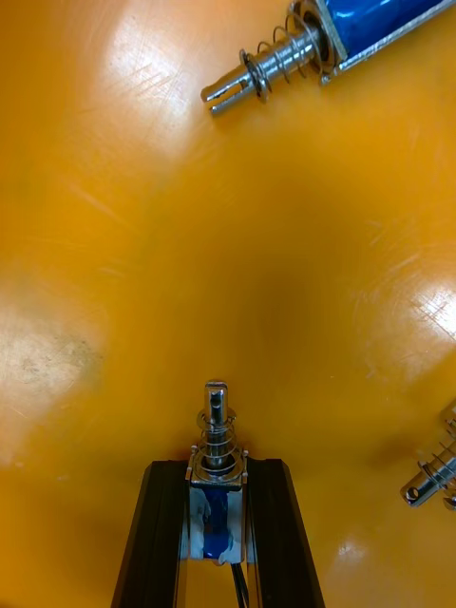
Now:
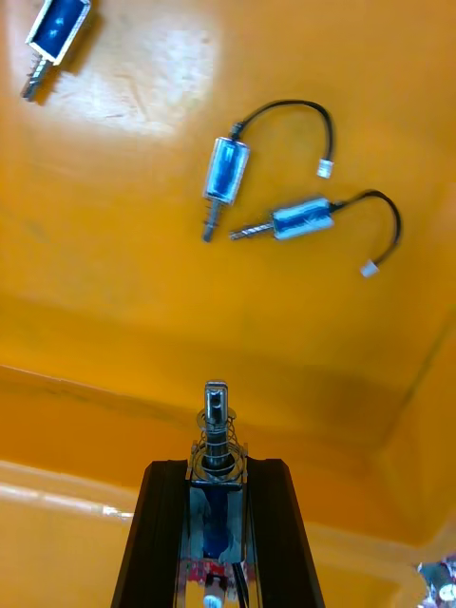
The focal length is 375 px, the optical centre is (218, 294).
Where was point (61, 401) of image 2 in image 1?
out of view
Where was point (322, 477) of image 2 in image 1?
out of view
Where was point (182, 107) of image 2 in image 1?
out of view
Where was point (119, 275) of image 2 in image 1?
hidden
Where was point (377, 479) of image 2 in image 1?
out of view
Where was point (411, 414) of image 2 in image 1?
out of view
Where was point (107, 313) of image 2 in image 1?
hidden
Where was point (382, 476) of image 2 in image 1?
out of view
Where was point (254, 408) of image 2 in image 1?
out of view
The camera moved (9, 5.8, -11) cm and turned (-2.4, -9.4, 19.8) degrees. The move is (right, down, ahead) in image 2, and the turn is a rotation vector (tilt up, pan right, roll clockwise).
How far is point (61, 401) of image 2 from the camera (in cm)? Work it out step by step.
In image 1: out of view, so can't triangulate
Depth by eye ≈ 23.6 cm
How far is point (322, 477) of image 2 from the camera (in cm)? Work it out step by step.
In image 1: out of view, so can't triangulate
Depth by eye ≈ 23.5 cm
